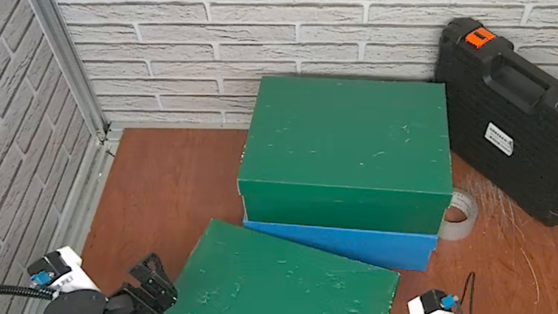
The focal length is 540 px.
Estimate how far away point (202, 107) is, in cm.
124.7
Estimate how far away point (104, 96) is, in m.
1.213
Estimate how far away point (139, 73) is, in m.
1.156
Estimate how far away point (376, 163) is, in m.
0.857
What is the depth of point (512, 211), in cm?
109.4
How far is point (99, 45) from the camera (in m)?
1.108
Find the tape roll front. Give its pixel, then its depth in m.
(458, 229), 1.047 m
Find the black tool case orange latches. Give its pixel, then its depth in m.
(513, 123), 0.992 m
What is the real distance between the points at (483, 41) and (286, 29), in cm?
38.3
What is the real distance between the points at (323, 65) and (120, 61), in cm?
43.0
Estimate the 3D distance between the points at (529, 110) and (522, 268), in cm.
29.8
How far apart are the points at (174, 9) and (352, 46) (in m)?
0.364
